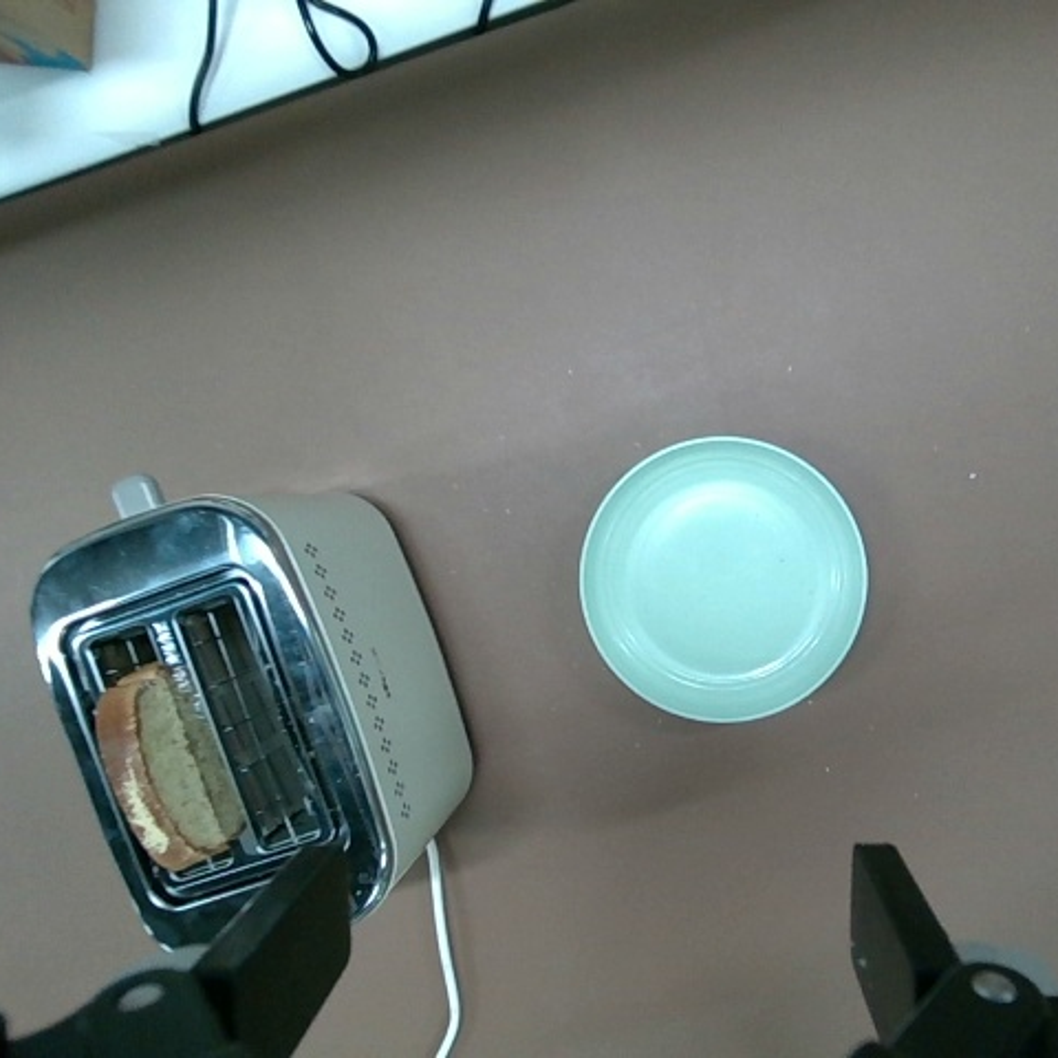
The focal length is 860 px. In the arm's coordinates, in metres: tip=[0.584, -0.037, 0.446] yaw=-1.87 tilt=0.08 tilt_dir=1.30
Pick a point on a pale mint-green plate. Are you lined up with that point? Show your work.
Pale mint-green plate: pixel (726, 552)
Spot straight below the gripper: (694, 569)
Gap right in the image ≈ 0.022 m
Gap up in the image ≈ 0.012 m
Image right, in the arm's axes = (cos(yaw), sin(yaw)) = (cos(-1.87), sin(-1.87)) = (-0.295, -0.956)
Image up, in the arm's axes = (-sin(yaw), cos(yaw)) = (0.956, -0.295)
Move = gap right × image right + gap up × image up = 0.022 × (-0.295, -0.956) + 0.012 × (0.956, -0.295) = (0.005, -0.025) m
New position = tip + move = (0.584, -0.037) + (0.005, -0.025) = (0.589, -0.062) m
Distance to move = √(0.005² + (-0.025)²) = 0.025 m
Lined up (within 0.02 m)? 0.025 ≥ 0.02, so no
